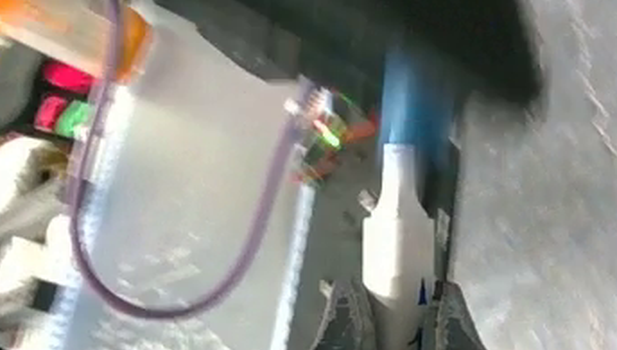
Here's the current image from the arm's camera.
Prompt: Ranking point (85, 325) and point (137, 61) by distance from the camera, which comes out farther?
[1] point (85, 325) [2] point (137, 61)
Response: 2

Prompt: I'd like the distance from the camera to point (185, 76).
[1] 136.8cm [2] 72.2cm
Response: 2

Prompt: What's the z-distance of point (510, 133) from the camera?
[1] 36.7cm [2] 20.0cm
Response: 1

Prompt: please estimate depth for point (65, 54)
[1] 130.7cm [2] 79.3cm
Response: 2

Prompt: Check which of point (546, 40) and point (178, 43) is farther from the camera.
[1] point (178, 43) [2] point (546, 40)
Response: 1

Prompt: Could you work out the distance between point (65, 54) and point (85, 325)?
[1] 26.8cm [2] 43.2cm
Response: 1

